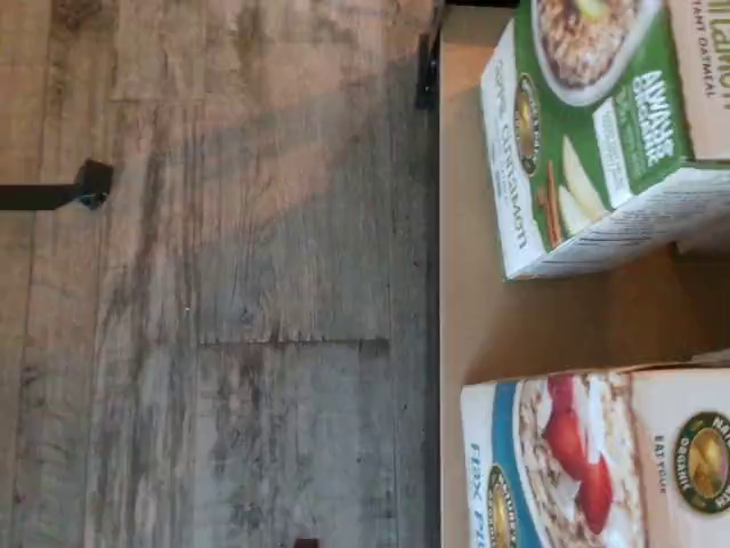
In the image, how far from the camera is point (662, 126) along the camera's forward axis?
0.215 m

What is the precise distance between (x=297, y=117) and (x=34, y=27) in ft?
0.678

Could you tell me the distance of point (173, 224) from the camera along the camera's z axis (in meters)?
0.486

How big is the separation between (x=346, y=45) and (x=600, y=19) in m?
0.297

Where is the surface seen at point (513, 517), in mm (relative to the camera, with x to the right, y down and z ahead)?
(58, 96, 288)

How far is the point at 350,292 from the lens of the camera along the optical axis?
0.481 meters

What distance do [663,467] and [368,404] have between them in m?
0.286

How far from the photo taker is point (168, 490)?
0.453 meters

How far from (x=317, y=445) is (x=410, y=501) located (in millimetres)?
71

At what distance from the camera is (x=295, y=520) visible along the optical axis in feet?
1.485

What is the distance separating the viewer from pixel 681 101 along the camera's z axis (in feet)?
0.690

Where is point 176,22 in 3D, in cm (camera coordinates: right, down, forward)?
(-14.8, -19.6, 51.5)

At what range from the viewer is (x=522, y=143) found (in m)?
0.341

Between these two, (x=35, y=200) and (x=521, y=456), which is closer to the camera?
(x=521, y=456)

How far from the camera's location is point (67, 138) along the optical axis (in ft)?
1.631

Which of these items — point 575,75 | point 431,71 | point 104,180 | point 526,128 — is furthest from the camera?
point 104,180

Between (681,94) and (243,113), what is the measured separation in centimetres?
35.5

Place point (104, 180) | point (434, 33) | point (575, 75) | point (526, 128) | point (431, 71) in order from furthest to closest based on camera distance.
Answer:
point (104, 180) → point (431, 71) → point (434, 33) → point (526, 128) → point (575, 75)

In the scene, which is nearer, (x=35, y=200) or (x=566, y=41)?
(x=566, y=41)

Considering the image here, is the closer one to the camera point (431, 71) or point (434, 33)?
point (434, 33)

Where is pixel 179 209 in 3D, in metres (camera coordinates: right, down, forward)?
(-0.138, -0.054, 0.488)

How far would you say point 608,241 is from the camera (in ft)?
0.993

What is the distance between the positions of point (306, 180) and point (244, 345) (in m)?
0.125
